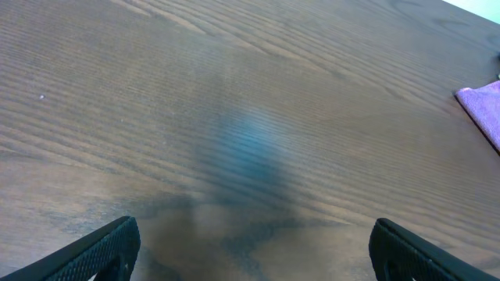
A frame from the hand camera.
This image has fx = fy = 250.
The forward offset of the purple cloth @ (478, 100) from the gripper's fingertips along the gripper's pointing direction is 278 millimeters.
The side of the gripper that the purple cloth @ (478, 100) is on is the right.
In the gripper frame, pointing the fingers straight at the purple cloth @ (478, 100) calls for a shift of 324 millimeters right and 33 millimeters down.
